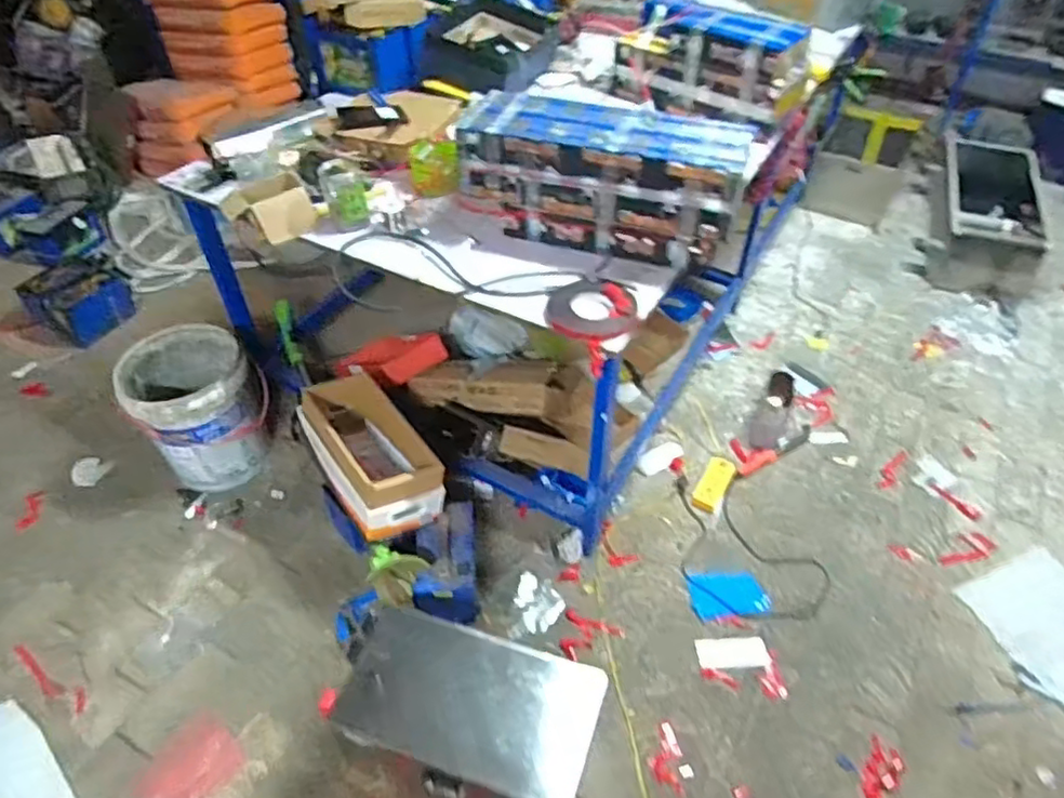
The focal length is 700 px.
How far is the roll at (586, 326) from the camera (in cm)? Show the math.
Edges: (545, 306), (638, 316)
True span ~ 16.9 cm
Apparent span = sqrt((638 - 545)**2 + (316 - 306)**2) = 94 px
Depth = focal length * true span / apparent span = 700 * 16.9 / 94 = 125.9 cm
